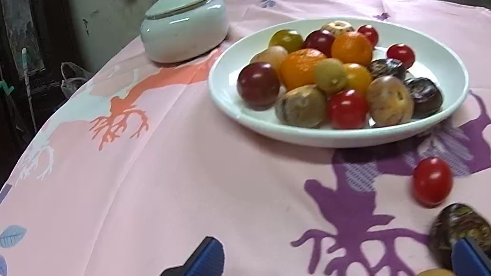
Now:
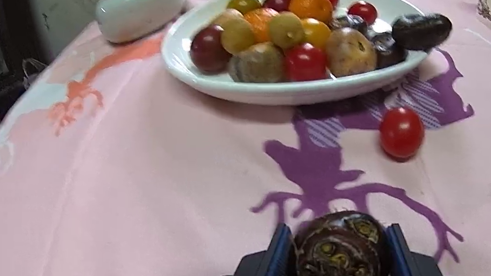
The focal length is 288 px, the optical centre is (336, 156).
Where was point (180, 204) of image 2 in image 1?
[224, 232]
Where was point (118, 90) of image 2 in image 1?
[163, 114]
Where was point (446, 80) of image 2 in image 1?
[477, 127]
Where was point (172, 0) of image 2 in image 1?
[217, 27]
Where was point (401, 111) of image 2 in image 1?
[433, 161]
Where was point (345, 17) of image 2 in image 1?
[384, 60]
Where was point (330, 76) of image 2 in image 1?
[370, 123]
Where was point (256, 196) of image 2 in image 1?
[296, 232]
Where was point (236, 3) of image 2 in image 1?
[280, 38]
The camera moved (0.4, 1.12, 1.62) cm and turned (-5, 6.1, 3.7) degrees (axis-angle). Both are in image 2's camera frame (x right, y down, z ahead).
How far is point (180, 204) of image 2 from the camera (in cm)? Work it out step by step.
In image 1: (224, 232)
Lens distortion: too large to triangulate
Depth ≈ 14.6 cm
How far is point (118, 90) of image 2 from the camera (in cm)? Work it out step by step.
In image 1: (163, 114)
Lens distortion: too large to triangulate
Depth ≈ 21.2 cm
